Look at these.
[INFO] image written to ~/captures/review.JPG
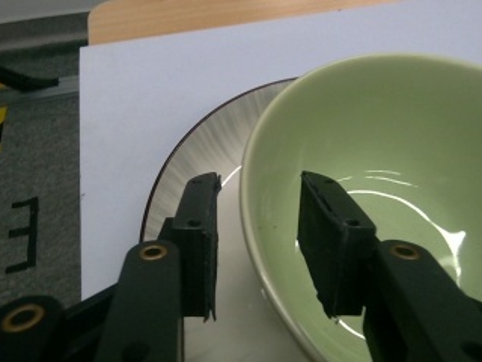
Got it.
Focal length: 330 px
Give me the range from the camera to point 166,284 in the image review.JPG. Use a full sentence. From the lens, point 166,284 in the image review.JPG is about 5.8 cm away.
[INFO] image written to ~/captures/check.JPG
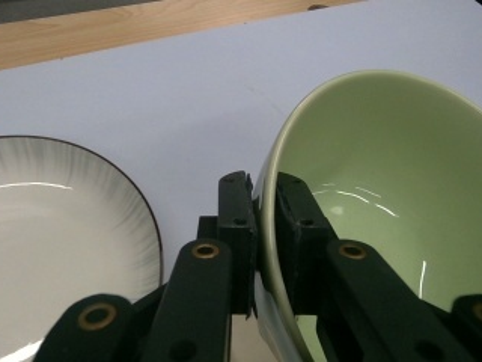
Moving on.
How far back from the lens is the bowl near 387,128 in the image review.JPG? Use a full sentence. Seen from the camera, the bowl near 387,128 in the image review.JPG lies at a depth of 14.8 cm.
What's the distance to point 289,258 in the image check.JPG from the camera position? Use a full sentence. Relative to the camera, point 289,258 in the image check.JPG sits at a depth of 7.8 cm.
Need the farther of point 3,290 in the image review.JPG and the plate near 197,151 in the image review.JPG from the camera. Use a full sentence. Of point 3,290 in the image review.JPG and the plate near 197,151 in the image review.JPG, the more remote from the camera is point 3,290 in the image review.JPG.
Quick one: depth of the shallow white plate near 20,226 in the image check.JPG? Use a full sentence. In camera coordinates, the shallow white plate near 20,226 in the image check.JPG has a depth of 19.7 cm.
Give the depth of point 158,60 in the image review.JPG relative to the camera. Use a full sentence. Point 158,60 in the image review.JPG is at a depth of 22.3 cm.
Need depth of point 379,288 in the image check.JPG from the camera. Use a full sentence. The distance between the lens and point 379,288 in the image check.JPG is 6.0 cm.
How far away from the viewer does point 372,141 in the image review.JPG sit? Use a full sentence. Relative to the camera, point 372,141 in the image review.JPG sits at a depth of 15.2 cm.
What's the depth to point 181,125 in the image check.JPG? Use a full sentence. Measured from the camera, point 181,125 in the image check.JPG is 27.4 cm away.
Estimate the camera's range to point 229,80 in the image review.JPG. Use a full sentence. The distance between the lens and point 229,80 in the image review.JPG is 21.4 cm.
